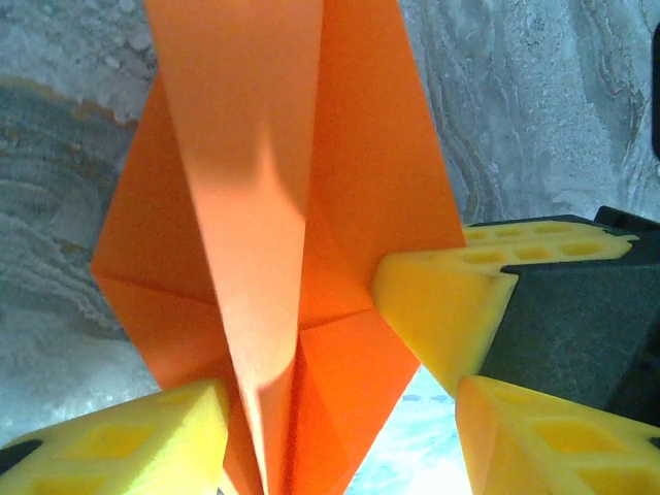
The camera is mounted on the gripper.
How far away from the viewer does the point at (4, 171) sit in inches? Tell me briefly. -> About 3.3 in.
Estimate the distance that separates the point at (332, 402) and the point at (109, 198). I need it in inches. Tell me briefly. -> Close to 3.1 in.
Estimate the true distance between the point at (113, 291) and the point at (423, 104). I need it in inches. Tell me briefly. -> Somewhere around 3.6 in.
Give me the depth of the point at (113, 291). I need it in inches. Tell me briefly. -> It's roughly 3.9 in from the lens.
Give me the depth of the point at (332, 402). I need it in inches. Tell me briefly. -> It's roughly 4.5 in from the lens.
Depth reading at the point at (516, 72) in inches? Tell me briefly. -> Depth: 6.9 in.
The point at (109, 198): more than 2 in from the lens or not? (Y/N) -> Y
